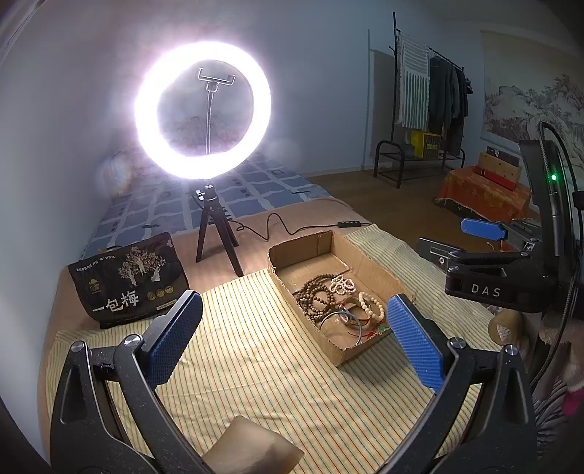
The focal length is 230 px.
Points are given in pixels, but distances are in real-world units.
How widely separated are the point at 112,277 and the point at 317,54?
2011mm

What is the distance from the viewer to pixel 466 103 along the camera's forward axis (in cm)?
159.1

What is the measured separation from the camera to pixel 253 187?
965 mm

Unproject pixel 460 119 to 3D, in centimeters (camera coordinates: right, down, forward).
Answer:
(179.7, -118.1, 167.7)

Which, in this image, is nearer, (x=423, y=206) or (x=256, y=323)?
(x=256, y=323)

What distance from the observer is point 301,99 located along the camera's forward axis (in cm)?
162.8

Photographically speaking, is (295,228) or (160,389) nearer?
(160,389)

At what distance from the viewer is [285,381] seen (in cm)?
27.3

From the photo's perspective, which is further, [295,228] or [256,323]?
[295,228]

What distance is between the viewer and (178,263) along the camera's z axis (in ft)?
1.210

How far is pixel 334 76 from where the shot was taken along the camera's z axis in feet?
5.287

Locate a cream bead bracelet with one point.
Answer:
[372,306]

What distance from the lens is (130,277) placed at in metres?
0.326

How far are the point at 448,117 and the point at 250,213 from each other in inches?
84.89

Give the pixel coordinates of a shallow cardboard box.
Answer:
(365, 261)

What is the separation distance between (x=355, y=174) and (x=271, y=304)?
1.955m

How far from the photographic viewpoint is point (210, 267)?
49.9 cm

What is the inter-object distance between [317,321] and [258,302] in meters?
0.117

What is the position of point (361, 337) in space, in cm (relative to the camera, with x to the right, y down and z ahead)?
(11.4, 17.6, 32.8)
